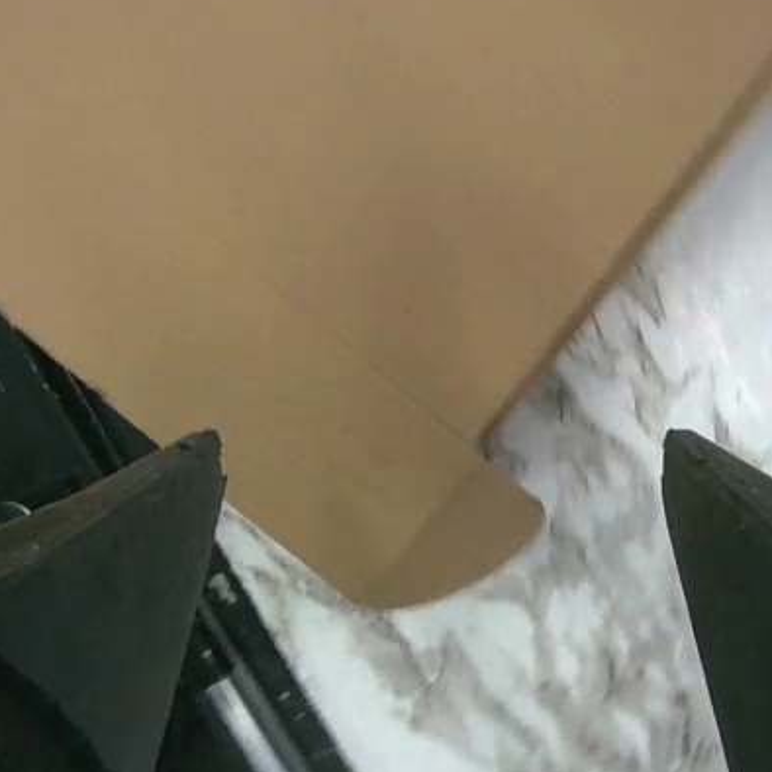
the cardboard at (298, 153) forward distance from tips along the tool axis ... 11.3 centimeters
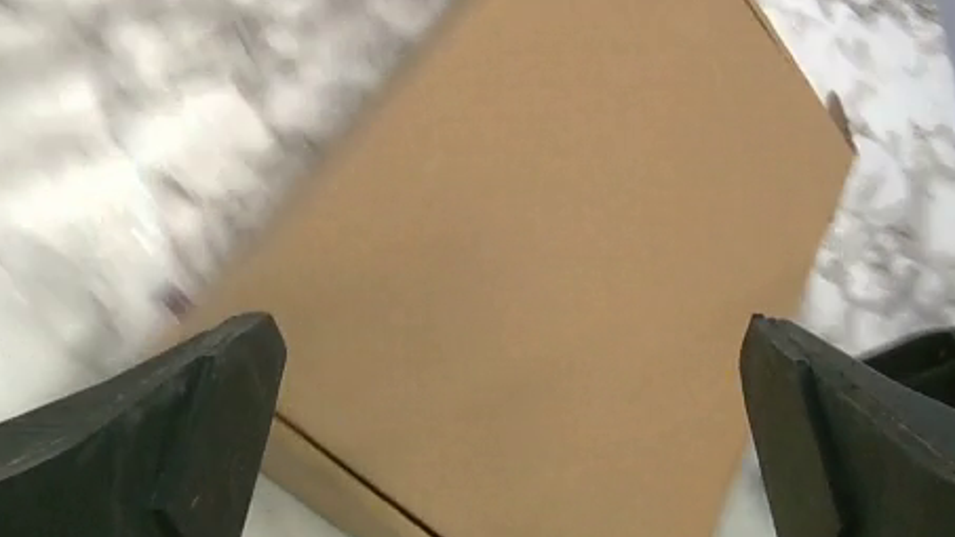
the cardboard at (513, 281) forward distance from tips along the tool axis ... 6.7 centimeters
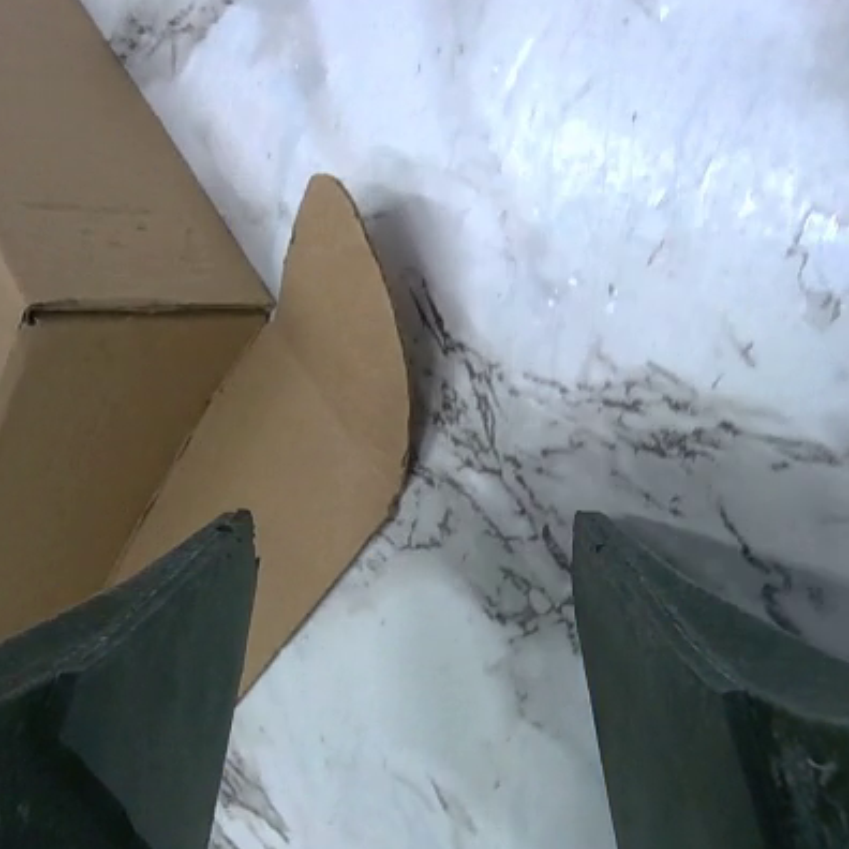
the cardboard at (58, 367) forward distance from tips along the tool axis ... 4.4 centimeters
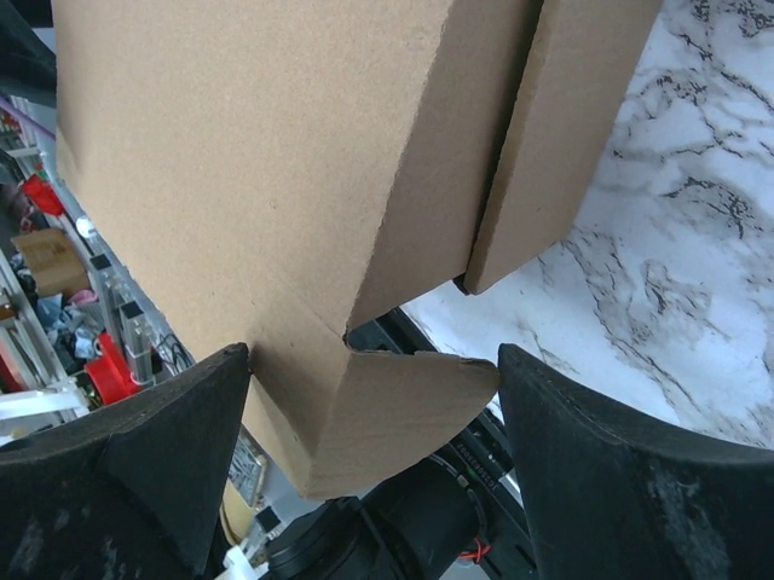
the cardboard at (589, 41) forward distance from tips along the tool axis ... 3.9 centimeters
